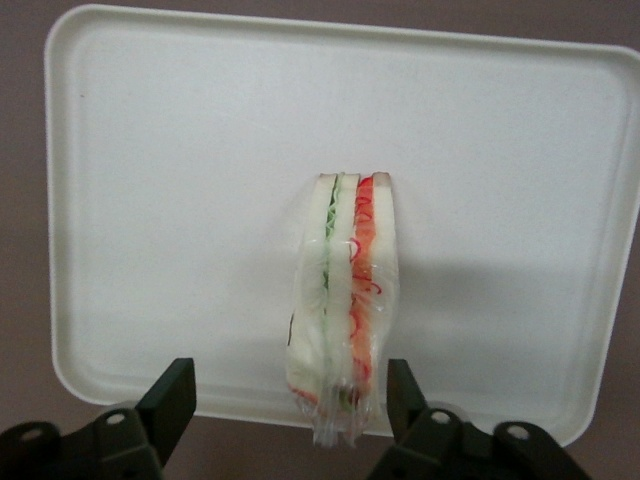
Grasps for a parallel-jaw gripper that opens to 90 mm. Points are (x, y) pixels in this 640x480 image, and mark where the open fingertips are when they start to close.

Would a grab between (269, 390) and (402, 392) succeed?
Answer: Yes

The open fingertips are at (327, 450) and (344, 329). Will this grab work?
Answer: No

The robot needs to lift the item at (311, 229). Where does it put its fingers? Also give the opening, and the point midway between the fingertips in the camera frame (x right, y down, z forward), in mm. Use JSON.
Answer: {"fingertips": [[264, 310], [419, 337]], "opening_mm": 82, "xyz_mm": [10, 41, 203]}

